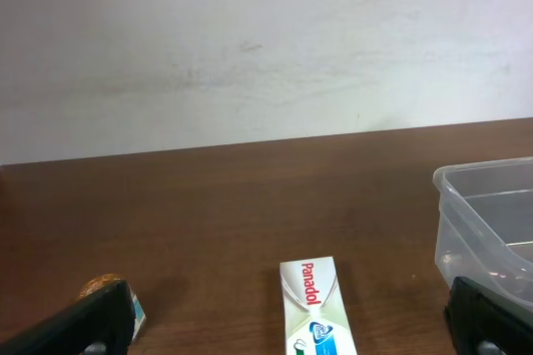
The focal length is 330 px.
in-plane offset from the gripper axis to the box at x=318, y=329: right 0.7 inches, down 5.1 inches
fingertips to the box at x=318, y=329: 6.4 inches
